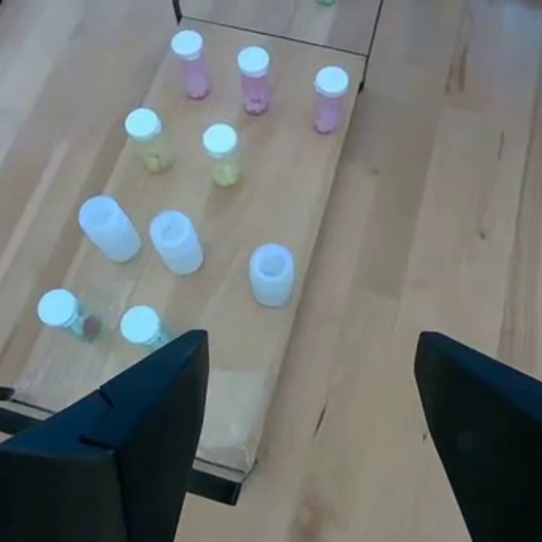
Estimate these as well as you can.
> Does the small pale whitish plastic bottle seen at (x=60, y=310) lie within pixel columns width / 2 to width?
No
> Reading the image line by line, starting at the top like a page of text, which of the white bottle seen at (x=107, y=228) or the small pale whitish plastic bottle seen at (x=60, y=310) comes earlier?
The white bottle
> If a gradient fades the image to black at its bottom edge, which of the white bottle seen at (x=107, y=228) or the small pale whitish plastic bottle seen at (x=60, y=310) would be dimmed more?
The small pale whitish plastic bottle
